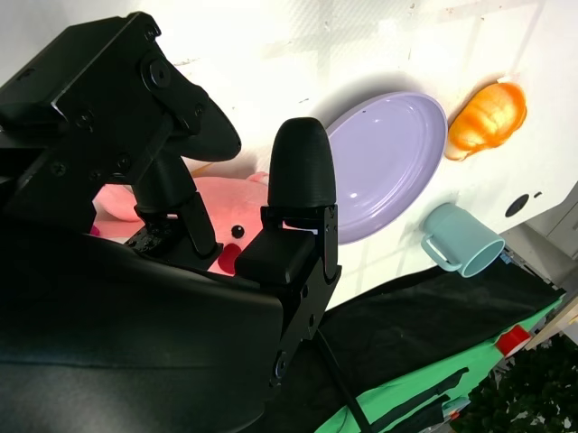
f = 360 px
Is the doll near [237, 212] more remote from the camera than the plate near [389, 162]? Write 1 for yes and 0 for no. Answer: 0
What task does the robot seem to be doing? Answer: Picking up or handling tabletop items
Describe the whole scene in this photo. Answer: A black robotic gripper reaches over a white tabletop, partly covering a pink plush-like object. Also on the table are a light purple plate, a shiny orange item and a pale blue-green mug. Beyond the table edge there is black and green material, with some leafy greenery in the corner.
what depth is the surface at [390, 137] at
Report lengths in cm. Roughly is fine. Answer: 39 centimetres
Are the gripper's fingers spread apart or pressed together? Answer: The gripper's fingers are spread apart.
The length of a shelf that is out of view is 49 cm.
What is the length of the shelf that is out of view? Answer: 49 cm
